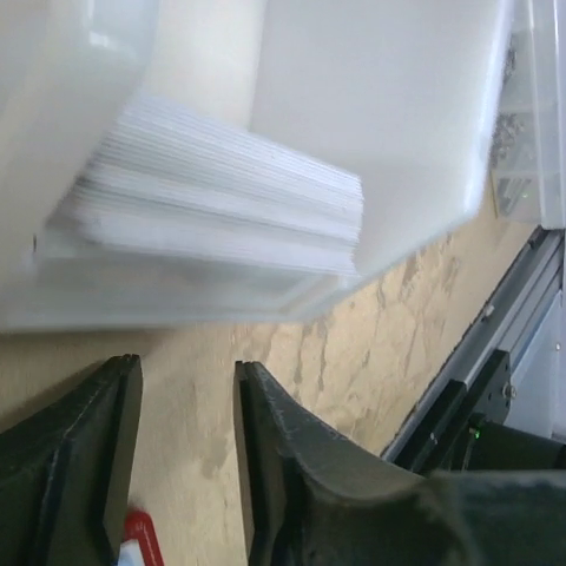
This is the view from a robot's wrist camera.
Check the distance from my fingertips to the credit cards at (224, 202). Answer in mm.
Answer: 64 millimetres
